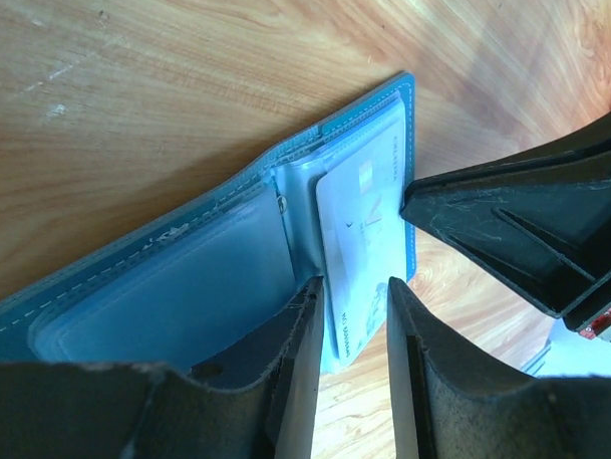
Point 322,227 or point 263,24, which one's closer?
a. point 263,24 b. point 322,227
=> a
how far away is point 215,324 from the camera in this shot
a. 6.2 cm b. 12.3 cm
=> b
does point 216,338 sit further than 20 cm away from the lens
a. No b. Yes
=> a
